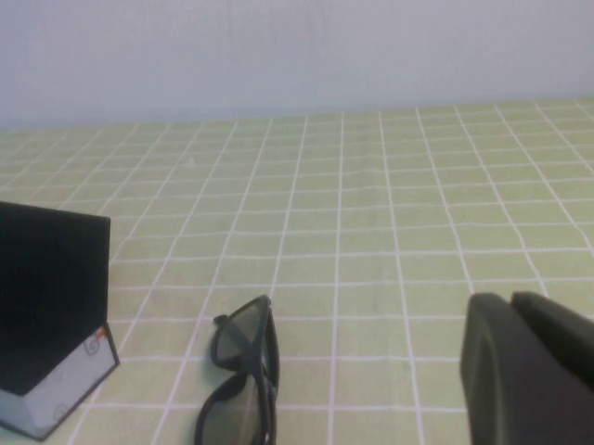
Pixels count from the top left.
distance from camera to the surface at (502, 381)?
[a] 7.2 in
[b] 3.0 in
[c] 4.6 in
[b]
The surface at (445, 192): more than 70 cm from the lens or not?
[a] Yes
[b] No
[b]
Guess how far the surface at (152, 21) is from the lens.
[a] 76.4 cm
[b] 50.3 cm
[a]
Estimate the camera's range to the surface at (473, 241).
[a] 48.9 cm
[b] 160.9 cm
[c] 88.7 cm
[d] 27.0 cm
[a]
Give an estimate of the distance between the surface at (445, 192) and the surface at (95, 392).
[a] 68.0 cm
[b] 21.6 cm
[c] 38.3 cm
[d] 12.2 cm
[c]
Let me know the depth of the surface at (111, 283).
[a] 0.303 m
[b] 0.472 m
[b]
